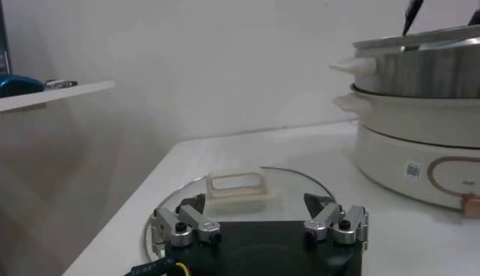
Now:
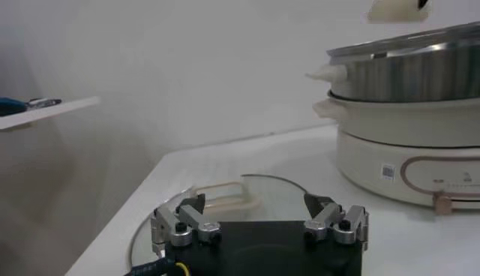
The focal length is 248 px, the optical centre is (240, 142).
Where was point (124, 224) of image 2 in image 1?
[137, 209]
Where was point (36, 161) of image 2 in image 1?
[49, 143]
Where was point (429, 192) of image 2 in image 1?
[457, 194]
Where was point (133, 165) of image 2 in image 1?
[143, 152]
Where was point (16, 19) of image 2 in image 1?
out of view
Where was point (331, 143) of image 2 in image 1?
[350, 138]
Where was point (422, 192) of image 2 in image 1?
[450, 194]
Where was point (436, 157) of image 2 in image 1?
[469, 158]
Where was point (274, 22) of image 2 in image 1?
[294, 12]
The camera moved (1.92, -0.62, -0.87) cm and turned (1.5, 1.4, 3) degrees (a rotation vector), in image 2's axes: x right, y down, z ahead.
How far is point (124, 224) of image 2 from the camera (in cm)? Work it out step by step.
Match in image 1: (137, 209)
Lens distortion: small
Corrected for the turn = (137, 209) rotated by (-1.5, -1.4, -3) degrees = (133, 222)
Parallax in x = 133 - 124 = 9 px, too small to triangulate
Depth ≈ 42.8 cm
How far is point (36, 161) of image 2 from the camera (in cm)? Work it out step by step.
Match in image 1: (49, 143)
Lens distortion: small
Corrected for the turn = (49, 143) rotated by (-1.5, -1.4, -3) degrees = (39, 160)
Parallax in x = 39 - 36 = 3 px, too small to triangulate
Depth ≈ 82.2 cm
